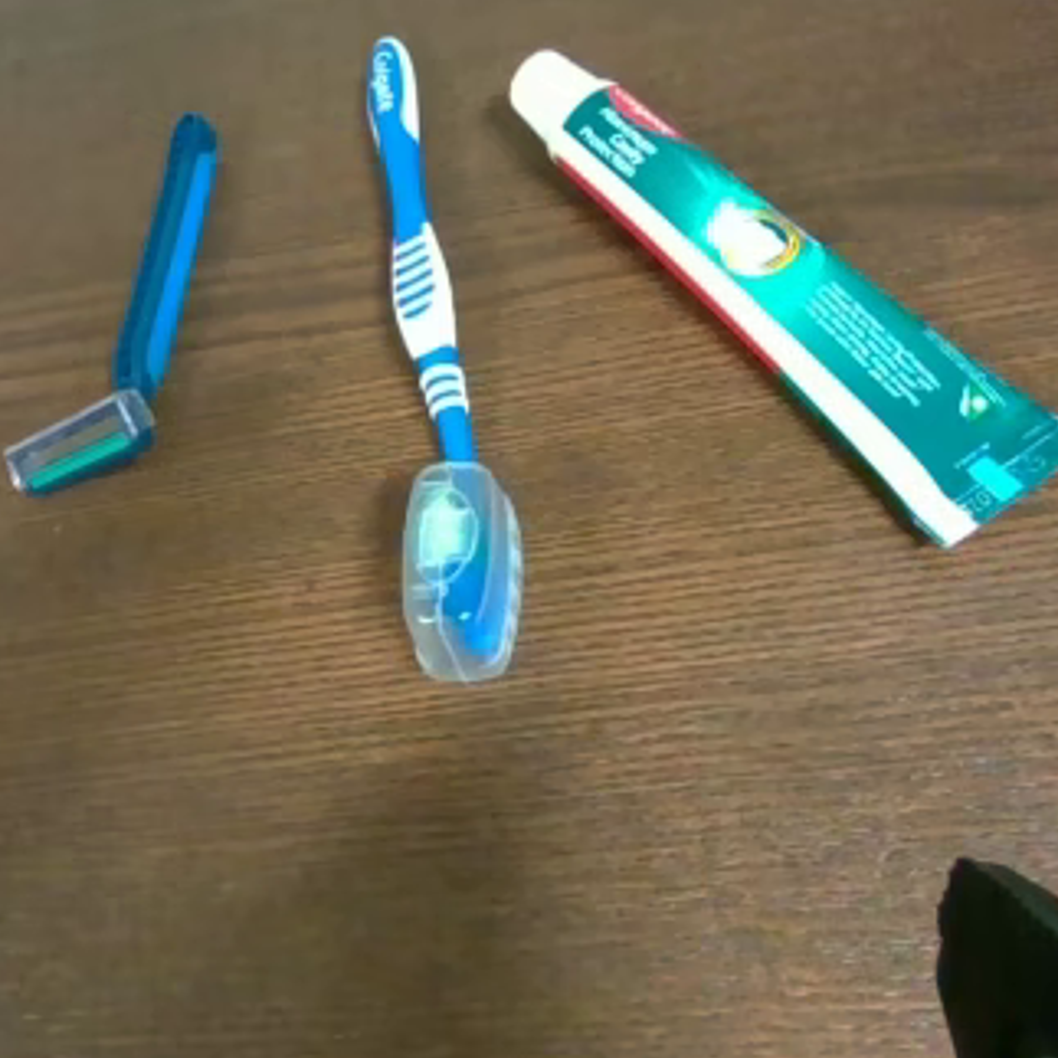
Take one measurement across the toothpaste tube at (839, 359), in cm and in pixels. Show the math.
Real size ≈ 12.5 cm
Opposite edges: (547, 146), (1024, 494)
Size in pixels = √((1024 − 547)² + (494 − 146)²) = 590 px
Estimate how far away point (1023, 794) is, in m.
0.17
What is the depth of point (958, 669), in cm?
18.0
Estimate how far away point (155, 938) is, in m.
0.19
